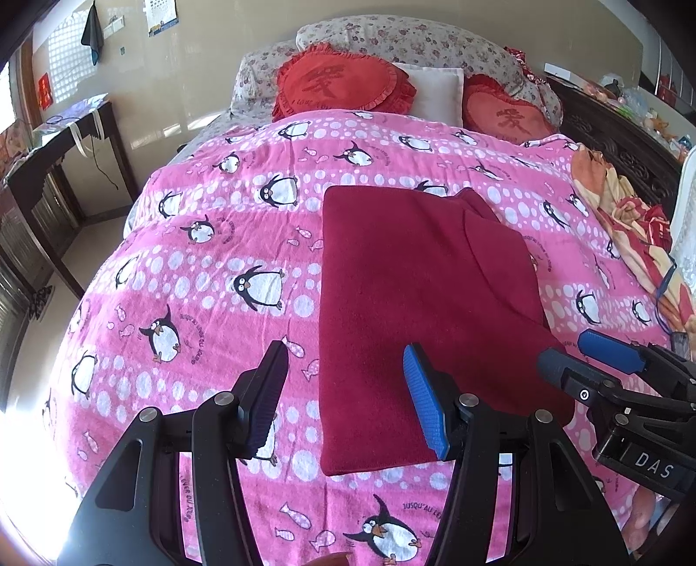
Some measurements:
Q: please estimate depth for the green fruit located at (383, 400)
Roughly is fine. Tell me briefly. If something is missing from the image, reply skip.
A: skip
Q: Give a pixel on a pink penguin-print bedspread, and its distance along the optical axis in cm. If something is missing from the image, reply skip.
A: (209, 244), 27 centimeters
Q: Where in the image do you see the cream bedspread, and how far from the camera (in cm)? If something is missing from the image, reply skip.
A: skip
Q: Camera-to-spot at (236, 428) range? Roughly is fine. Tell me briefly.
A: It's about 7 centimeters away.
Q: For this image, determine the depth of the spot at (366, 515). Roughly is fine. Tell me briefly.
A: Estimated at 14 centimeters.
